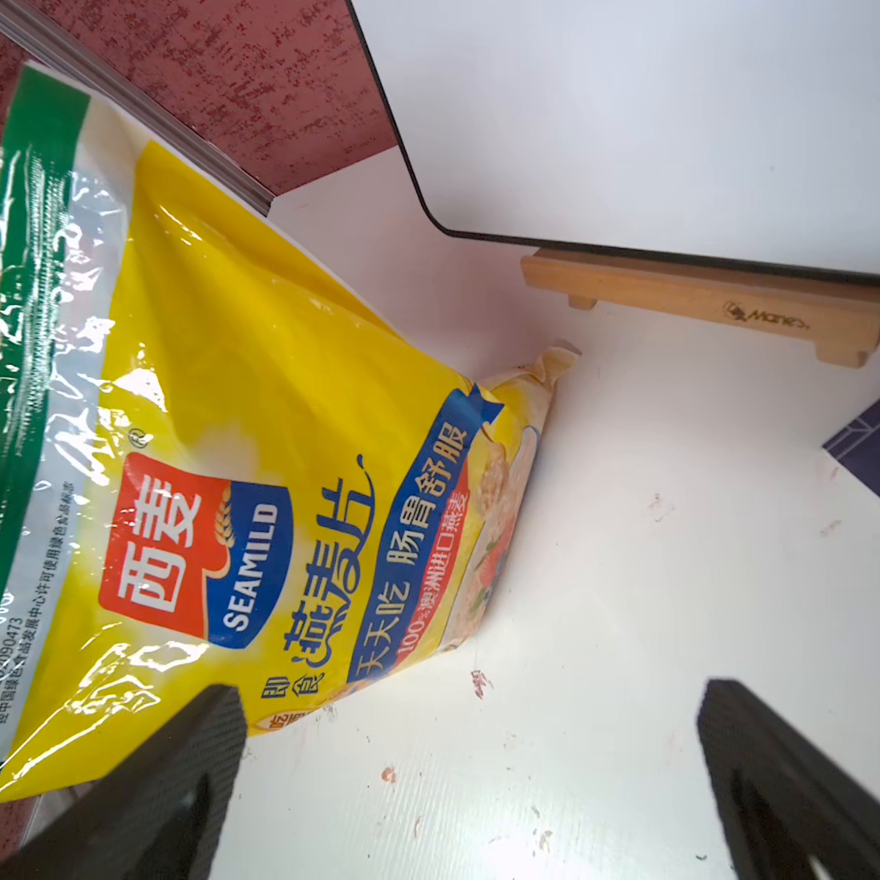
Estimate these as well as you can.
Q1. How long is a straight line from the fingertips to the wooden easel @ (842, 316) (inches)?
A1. about 8 inches

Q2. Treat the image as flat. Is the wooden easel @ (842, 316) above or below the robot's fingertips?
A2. above

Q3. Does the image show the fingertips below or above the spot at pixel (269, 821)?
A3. above

